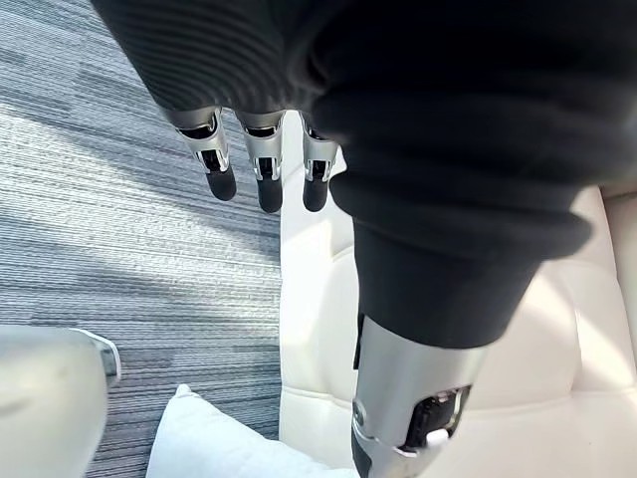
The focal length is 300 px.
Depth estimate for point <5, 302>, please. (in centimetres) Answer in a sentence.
From where the picture was taken, point <5, 302> is about 42.2 centimetres away.
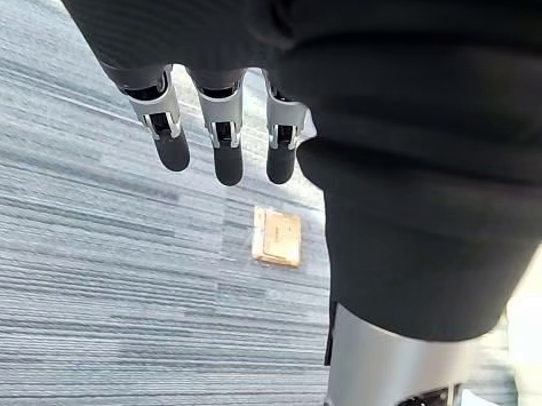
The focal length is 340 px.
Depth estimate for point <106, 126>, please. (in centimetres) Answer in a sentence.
From where the picture was taken, point <106, 126> is about 56.7 centimetres away.
